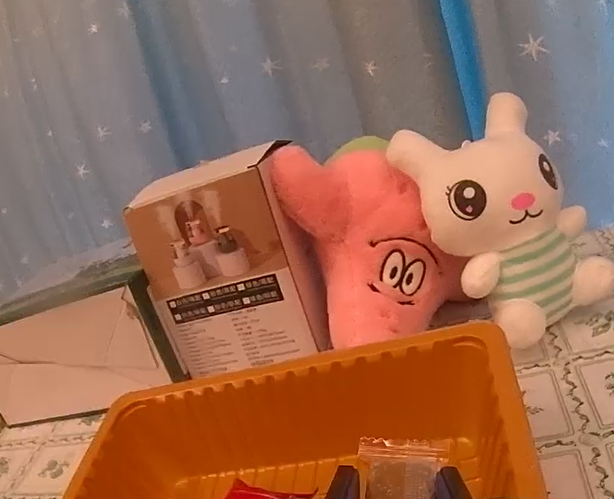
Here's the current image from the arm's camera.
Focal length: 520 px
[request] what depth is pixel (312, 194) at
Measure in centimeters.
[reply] ~43.3 cm
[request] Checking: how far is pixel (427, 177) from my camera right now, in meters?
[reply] ~0.395 m
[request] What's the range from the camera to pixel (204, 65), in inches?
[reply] ~29.2 in
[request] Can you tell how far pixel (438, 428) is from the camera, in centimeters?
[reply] ~30.5 cm
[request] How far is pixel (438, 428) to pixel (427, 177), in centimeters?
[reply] ~18.8 cm
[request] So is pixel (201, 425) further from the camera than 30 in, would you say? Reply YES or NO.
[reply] NO
